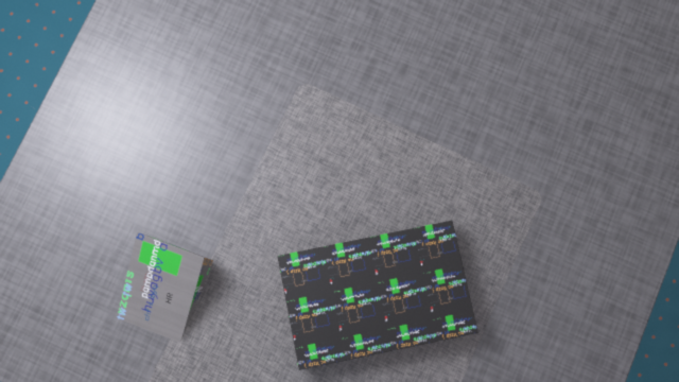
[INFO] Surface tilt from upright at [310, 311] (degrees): 90
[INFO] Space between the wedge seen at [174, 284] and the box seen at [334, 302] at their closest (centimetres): 8.8
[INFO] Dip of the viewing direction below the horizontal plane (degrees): 81
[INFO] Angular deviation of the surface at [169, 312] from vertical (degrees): 61
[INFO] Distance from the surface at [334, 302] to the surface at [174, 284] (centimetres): 20.3
